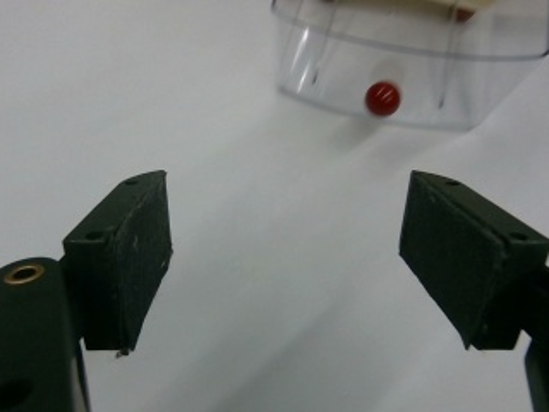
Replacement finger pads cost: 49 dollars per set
1. Let me know the depth of pixel [184, 153].
20.5 cm
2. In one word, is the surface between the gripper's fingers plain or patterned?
Plain
3. the depth at the small red knob at [383, 96]?
18.1 cm
4. farther from camera: pixel [55, 254] or pixel [349, 50]?
pixel [349, 50]
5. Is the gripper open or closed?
It is open
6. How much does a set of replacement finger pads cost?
A set of replacement finger pads costs 49 dollars.
7. Straight-line distance, pixel [335, 60] to the small red knob at [383, 96]?
7.7 cm
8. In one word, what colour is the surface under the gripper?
White
